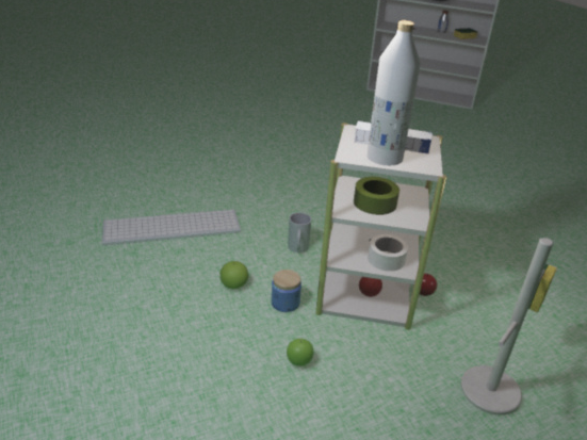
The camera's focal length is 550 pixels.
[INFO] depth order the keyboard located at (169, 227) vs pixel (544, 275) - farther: the keyboard located at (169, 227)
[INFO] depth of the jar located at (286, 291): 5 feet
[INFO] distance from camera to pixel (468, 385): 4 feet
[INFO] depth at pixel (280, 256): 6 feet
